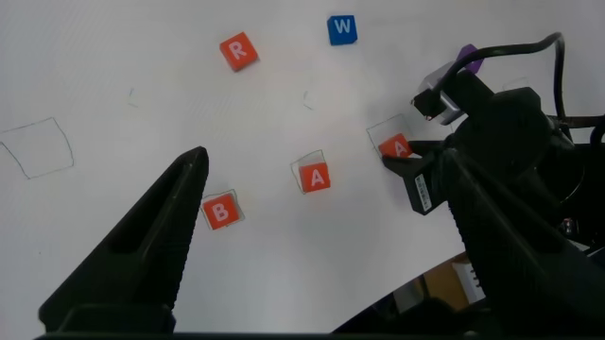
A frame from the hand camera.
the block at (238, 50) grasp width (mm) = 31
